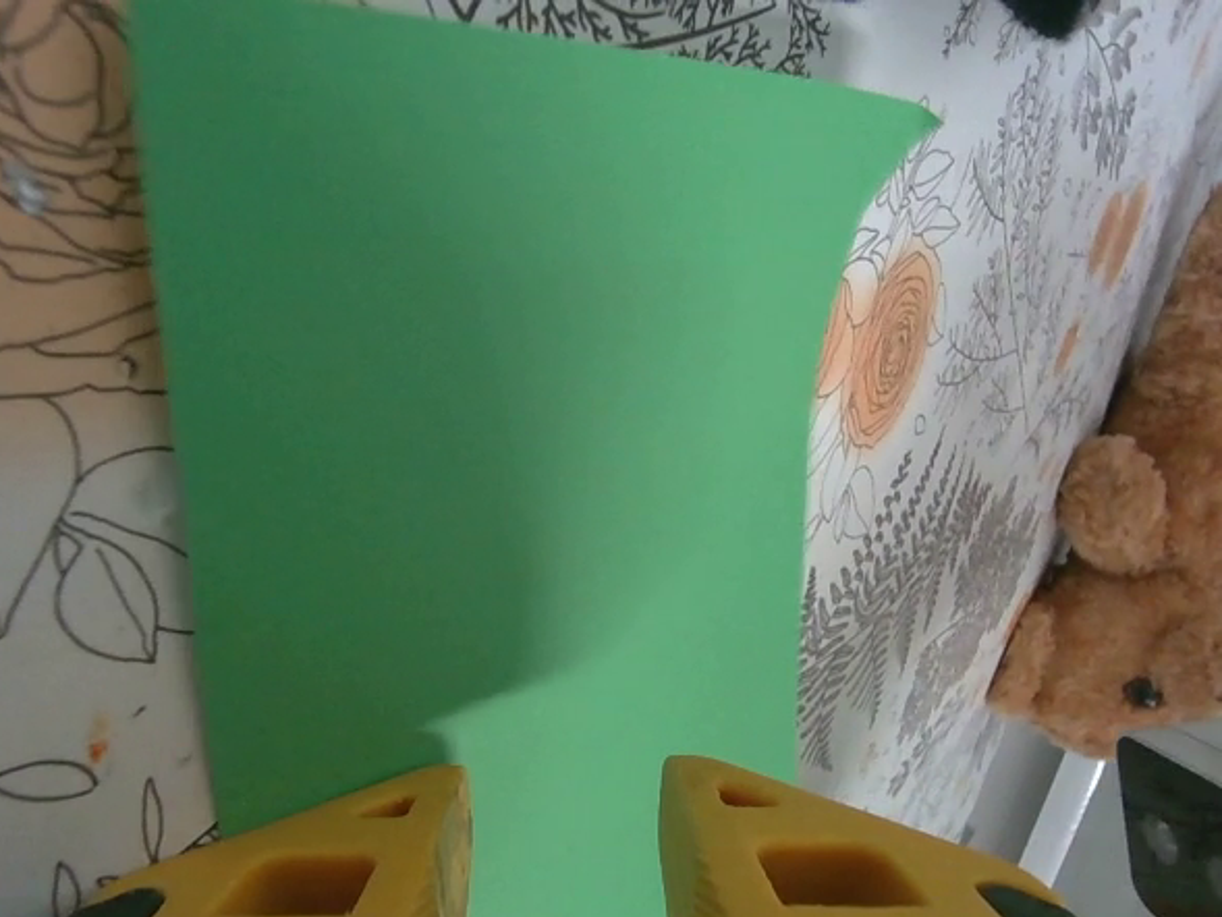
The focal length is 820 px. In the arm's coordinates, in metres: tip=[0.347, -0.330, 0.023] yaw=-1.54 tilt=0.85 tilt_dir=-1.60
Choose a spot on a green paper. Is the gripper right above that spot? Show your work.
Green paper: at (501, 285)
Where the gripper would land: (504, 760)
Gap right in the picture ≈ 0.004 m
Gap up in the picture ≈ 0.057 m
Picture right, in the arm's axes = (cos(yaw), sin(yaw)) = (cos(-1.54), sin(-1.54)) = (0.031, -1.000)
Picture up, in the arm's axes = (-sin(yaw), cos(yaw)) = (1.000, 0.031)
Move = gap right × picture right + gap up × picture up = 0.004 × (0.031, -1.000) + 0.057 × (1.000, 0.031) = (0.057, -0.002) m
Target = tip + move = (0.347, -0.330) + (0.057, -0.002) = (0.404, -0.332) m
Length of the move = √(0.057² + (-0.002)²) = 0.057 m
Lined up (within 0.02 m)? 0.057 ≥ 0.02, so no
